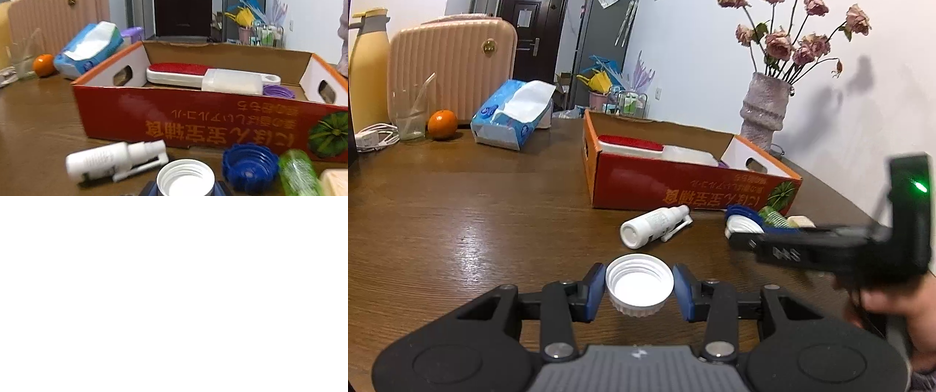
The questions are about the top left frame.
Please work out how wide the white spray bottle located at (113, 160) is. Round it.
0.03 m.
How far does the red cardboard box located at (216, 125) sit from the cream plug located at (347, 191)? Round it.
0.14 m.
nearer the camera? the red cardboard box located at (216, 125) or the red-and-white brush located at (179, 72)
The red cardboard box.
